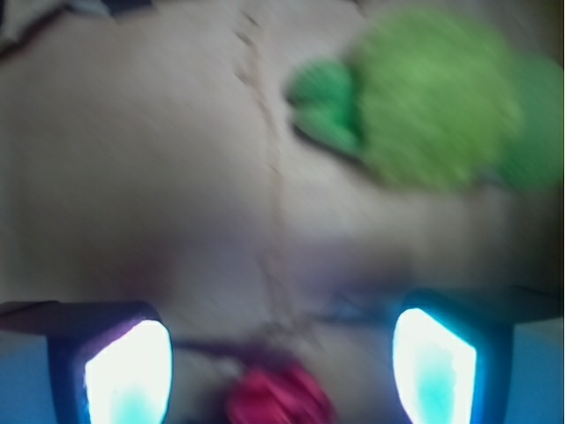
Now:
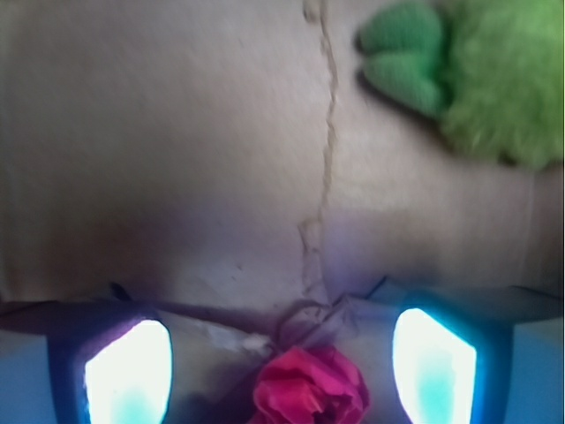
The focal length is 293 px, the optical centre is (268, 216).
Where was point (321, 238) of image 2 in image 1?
[275, 268]
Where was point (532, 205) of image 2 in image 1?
[468, 220]
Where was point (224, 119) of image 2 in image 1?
[179, 172]
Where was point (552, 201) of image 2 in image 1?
[487, 215]
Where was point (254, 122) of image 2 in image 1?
[205, 172]
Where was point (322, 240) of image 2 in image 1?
[276, 270]
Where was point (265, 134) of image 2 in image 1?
[216, 182]
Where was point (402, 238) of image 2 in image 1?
[348, 261]
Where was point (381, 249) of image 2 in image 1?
[331, 273]
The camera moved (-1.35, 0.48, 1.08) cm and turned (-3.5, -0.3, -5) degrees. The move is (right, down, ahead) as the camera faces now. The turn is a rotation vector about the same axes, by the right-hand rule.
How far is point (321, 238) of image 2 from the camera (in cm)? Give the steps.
Same point in image 1: (275, 268)
Lens distortion: small
Corrected for the turn = (275, 268) rotated by (3.5, 0.3, 5) degrees = (273, 250)
Parallax in x = 273 - 321 = -48 px
Pixels from centre = 273 - 268 = 5 px
Depth = (focal length × move right - pixels from centre × move ahead) / parallax = (293 × (-1.35) - 5 × 1.08) / (-48) = (-395.55 - 5.4) / (-48) = -400.95 / (-48) = 8.4 cm
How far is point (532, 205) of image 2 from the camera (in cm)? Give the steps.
Same point in image 1: (468, 220)
Lens distortion: too large to triangulate
Depth ≈ 8.0 cm
